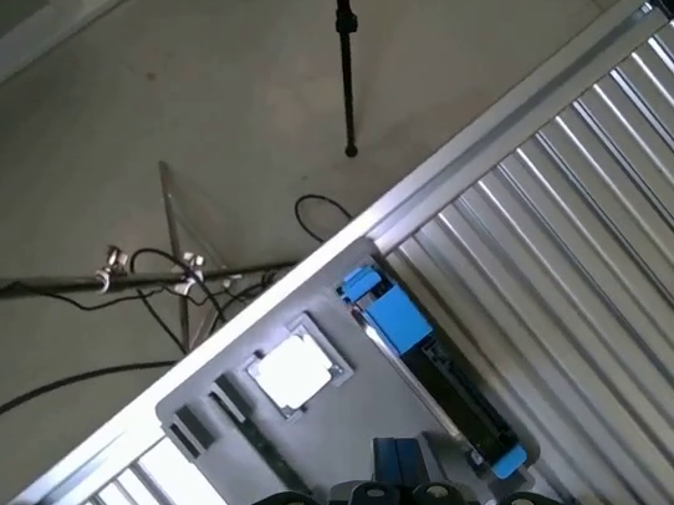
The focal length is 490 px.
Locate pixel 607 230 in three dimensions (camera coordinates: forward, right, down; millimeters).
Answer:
(370, 210, -17)

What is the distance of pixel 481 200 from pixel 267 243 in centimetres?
87.1

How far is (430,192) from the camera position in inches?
14.75

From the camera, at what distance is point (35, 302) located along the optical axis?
47.98 inches

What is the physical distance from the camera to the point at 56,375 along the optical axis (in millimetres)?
1201

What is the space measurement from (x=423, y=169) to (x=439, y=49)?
963 mm

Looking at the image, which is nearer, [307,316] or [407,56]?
[307,316]

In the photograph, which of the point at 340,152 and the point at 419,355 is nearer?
the point at 419,355

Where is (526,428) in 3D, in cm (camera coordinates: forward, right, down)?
(36.4, 14.5, 13.5)

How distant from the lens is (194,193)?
122.0 centimetres

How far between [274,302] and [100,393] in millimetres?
1028

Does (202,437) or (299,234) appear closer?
(202,437)

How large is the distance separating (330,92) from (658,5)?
90.9 centimetres

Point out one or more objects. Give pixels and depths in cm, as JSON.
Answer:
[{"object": "square silver chip", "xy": [290, 372], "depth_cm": 35.2}]

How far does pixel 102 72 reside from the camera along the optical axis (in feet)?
4.104

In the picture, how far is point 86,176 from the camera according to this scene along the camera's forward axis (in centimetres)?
123.6

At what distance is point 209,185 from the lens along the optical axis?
1220 mm

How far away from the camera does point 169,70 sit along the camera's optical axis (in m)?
1.247
